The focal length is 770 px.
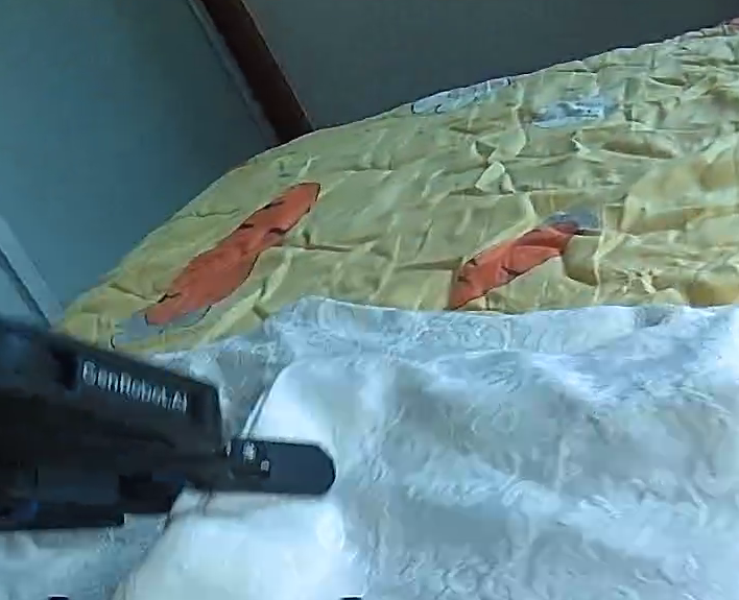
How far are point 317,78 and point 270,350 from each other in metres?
1.470

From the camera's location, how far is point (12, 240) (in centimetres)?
102.9

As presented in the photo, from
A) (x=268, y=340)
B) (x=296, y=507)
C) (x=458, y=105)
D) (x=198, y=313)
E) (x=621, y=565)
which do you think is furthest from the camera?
(x=458, y=105)

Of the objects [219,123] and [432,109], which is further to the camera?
[219,123]

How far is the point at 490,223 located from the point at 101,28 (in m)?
1.148

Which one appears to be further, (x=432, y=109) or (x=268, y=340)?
(x=432, y=109)

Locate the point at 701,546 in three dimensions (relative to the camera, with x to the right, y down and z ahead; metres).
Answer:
(0.090, 0.059, 0.185)

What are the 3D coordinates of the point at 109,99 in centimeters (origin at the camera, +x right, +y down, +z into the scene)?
(-44.7, -37.1, 131.9)

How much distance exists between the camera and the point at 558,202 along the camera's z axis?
17.19 inches

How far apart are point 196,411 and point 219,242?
0.459m

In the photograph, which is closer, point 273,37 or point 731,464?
point 731,464

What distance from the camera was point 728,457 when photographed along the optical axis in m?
0.204

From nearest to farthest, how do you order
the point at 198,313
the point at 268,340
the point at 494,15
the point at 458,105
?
1. the point at 268,340
2. the point at 198,313
3. the point at 458,105
4. the point at 494,15

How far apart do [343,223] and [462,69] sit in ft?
3.737

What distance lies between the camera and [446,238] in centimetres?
46.0

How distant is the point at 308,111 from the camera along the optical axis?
1.780 meters

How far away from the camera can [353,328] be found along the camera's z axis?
353mm

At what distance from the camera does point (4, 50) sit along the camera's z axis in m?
1.124

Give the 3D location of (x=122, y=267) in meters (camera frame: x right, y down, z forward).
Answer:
(-0.227, -0.033, 0.704)

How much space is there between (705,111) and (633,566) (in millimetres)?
376

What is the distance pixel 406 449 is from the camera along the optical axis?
258 mm

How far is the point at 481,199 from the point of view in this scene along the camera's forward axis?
1.621ft

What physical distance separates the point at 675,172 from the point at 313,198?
325mm
